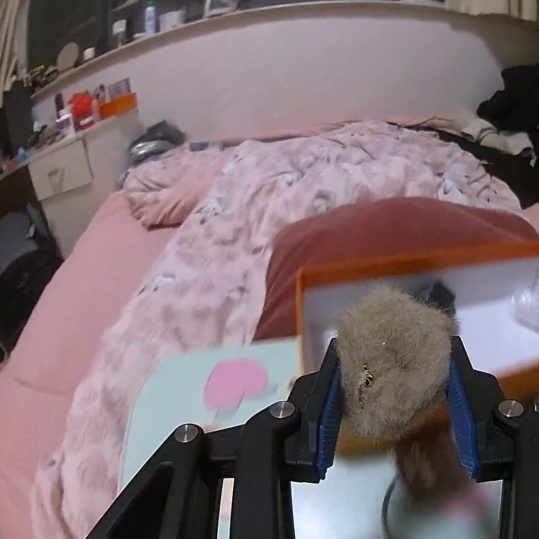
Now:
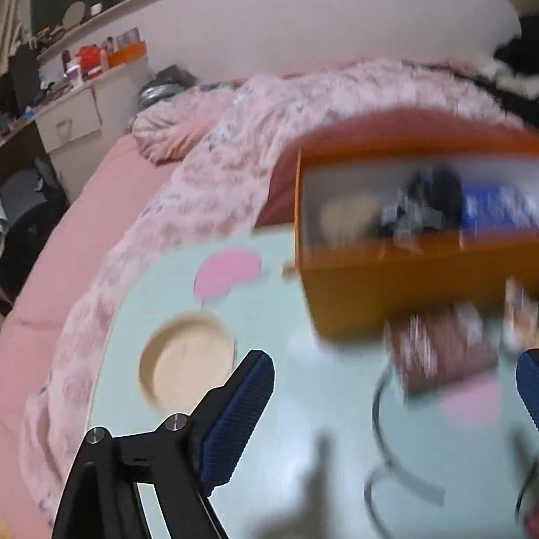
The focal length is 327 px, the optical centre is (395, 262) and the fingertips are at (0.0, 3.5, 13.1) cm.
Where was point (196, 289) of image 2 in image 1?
[207, 399]
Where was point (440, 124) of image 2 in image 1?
[430, 222]
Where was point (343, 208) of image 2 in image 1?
[344, 329]
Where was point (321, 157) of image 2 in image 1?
[321, 274]
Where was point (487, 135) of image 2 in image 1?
[475, 238]
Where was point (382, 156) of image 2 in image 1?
[379, 275]
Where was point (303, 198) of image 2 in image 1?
[305, 317]
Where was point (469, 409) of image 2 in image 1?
[466, 510]
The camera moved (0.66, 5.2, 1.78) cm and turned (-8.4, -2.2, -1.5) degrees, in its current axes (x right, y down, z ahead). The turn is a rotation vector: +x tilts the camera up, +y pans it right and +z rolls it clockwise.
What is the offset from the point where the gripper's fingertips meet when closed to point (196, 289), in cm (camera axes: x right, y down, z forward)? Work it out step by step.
Match in image 1: (207, 399)
Lens distortion: too large to triangulate
Depth: about 21.2 cm
Right of the camera: about -14.8 cm
Down from the camera: about 2.0 cm
Offset = (right, down, depth) - fingertips = (-14.8, 2.0, 21.2) - (0.0, 3.5, 13.1) = (-14.8, -1.5, 8.1) cm
If I closed now, would that point be between the fingertips? no
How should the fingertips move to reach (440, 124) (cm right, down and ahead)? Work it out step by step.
Match in image 1: (430, 222)
Lens distortion: too large to triangulate
Depth: about 31.7 cm
Right of the camera: about 4.7 cm
Down from the camera: about -14.4 cm
Offset = (right, down, depth) - fingertips = (4.7, -14.4, 31.7) - (0.0, 3.5, 13.1) = (4.7, -17.9, 18.6) cm
If I closed now, would that point be between the fingertips? no
